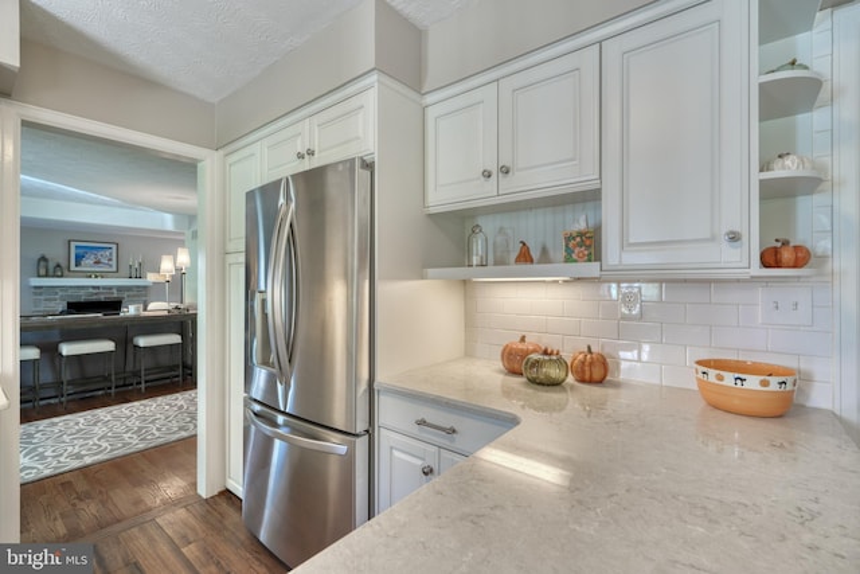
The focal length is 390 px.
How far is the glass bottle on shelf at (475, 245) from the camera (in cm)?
192.9
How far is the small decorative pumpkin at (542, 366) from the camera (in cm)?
150.7
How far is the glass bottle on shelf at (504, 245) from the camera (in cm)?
191.6
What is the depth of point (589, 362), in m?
1.53
